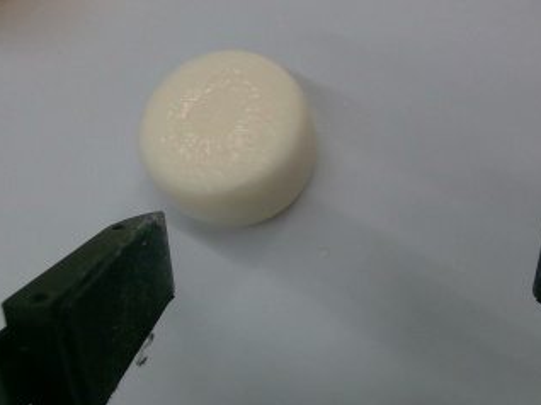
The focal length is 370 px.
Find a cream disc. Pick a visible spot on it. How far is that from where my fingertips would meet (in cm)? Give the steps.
Where the fingertips would meet: pixel (351, 225), depth ≈ 11.2 cm
Cream disc: pixel (228, 138), depth ≈ 12.8 cm
Forward = object depth - fingertip depth = 12.8 - 11.2 = 1.6 cm
Right of the fingertips ≈ -4.1 cm
Down from the fingertips ≈ -2.9 cm
Distance = sqrt(forward^2 + right^2 + down^2) = sqrt(1.6^2 + (-4.1)^2 + (-2.9)^2) = 5.3 cm
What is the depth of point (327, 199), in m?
0.15
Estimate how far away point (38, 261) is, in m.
0.16
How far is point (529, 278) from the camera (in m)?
0.14
